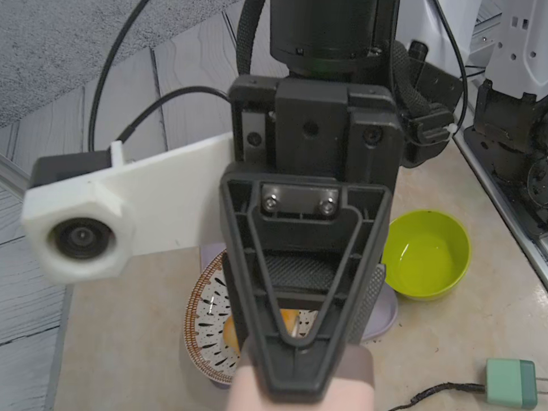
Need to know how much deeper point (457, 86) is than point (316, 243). 12.2cm
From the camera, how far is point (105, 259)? 16.2cm
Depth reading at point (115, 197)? 15.9cm
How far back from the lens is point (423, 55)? 23.6cm
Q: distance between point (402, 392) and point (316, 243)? 34.2cm
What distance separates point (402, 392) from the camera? 39.4cm
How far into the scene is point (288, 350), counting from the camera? 10.0cm
